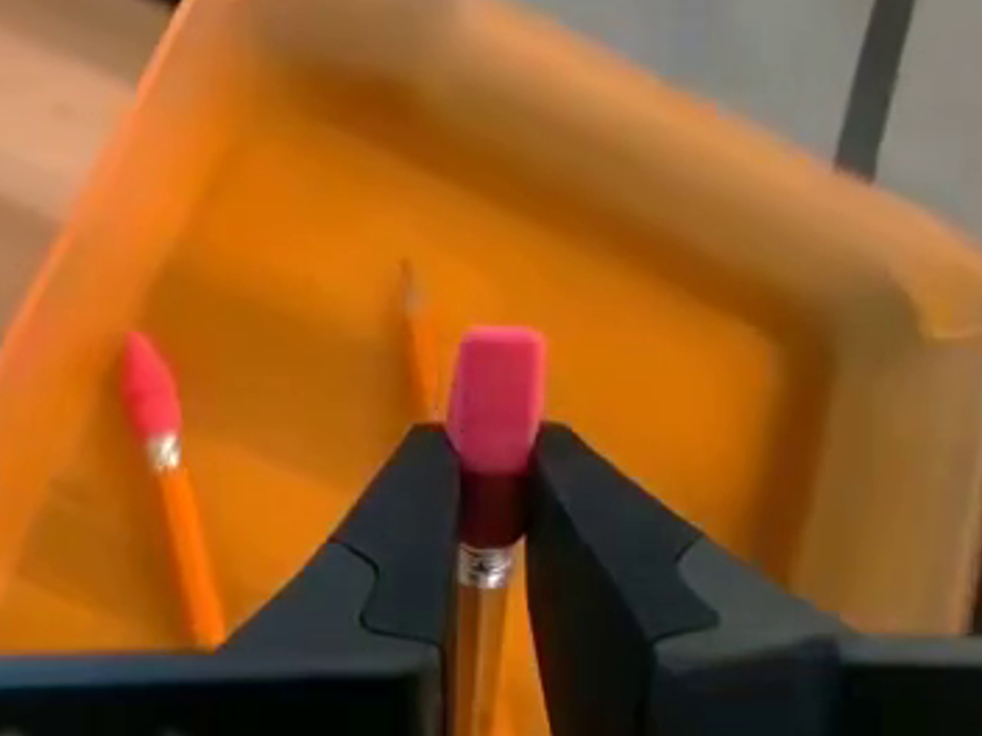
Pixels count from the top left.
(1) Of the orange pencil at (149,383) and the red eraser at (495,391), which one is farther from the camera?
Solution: The orange pencil.
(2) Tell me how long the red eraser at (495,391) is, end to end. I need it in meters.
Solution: 0.024 m.
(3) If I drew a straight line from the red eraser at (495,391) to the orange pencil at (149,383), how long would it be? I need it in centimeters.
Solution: 12.3 cm.
